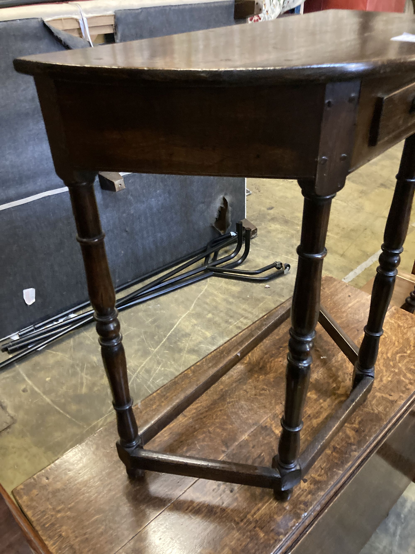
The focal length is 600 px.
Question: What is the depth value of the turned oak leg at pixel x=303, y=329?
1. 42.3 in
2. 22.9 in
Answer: 1

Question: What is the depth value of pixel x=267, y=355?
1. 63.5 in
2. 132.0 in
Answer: 1

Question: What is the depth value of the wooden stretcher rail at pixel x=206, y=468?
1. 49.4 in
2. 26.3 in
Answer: 1

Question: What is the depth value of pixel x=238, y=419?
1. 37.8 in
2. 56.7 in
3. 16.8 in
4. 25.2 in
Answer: 2

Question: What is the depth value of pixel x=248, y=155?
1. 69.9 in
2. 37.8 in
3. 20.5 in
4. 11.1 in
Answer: 2

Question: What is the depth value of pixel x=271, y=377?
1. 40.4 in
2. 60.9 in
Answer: 2

